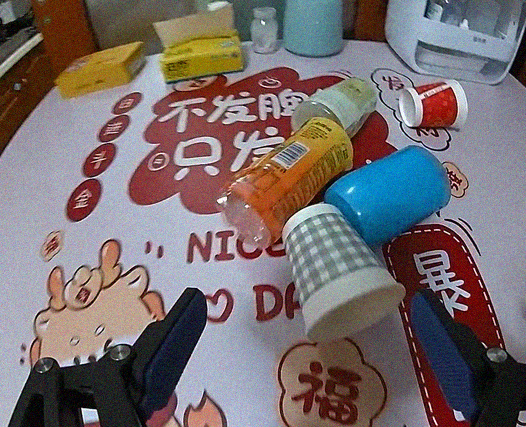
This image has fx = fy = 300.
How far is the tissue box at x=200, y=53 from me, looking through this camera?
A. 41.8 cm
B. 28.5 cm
A.
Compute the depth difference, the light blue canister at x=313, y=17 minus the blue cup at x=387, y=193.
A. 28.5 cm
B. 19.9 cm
B.
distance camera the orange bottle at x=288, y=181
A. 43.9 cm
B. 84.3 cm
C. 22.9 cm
C.
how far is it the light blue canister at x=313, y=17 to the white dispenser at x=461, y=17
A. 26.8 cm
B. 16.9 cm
A.
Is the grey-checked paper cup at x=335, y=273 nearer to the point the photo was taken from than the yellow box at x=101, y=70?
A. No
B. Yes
B.
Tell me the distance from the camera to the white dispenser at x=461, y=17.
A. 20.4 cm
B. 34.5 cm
B.
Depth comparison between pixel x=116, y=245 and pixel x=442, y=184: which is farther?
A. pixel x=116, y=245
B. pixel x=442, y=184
A.
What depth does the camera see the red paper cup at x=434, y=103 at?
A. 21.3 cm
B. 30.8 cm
B.
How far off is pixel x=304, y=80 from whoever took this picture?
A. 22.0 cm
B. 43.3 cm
B.
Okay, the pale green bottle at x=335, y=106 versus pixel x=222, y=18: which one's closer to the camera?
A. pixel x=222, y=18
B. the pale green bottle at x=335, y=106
B.
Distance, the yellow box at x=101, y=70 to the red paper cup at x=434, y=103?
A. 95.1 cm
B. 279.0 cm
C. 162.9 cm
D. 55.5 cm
D.
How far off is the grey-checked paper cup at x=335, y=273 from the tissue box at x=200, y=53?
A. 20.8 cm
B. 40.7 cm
B.
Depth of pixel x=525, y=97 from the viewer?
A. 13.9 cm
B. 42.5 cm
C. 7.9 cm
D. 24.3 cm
B.
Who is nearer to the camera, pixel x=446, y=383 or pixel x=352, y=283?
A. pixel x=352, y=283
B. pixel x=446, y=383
B.
